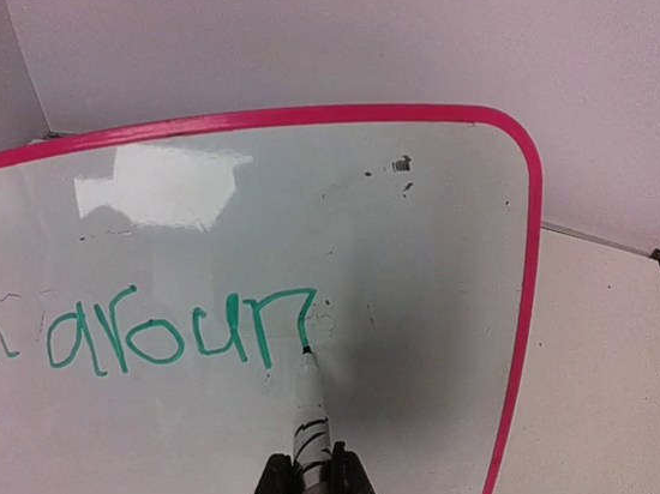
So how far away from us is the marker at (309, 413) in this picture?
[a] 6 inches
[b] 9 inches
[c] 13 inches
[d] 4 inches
d

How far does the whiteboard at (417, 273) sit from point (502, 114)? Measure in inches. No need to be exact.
2 inches

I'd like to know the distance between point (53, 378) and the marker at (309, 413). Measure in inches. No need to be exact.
4 inches

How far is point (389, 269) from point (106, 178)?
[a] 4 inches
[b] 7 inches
a

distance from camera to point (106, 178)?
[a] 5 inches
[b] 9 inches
a

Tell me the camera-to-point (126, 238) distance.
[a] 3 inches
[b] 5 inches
b

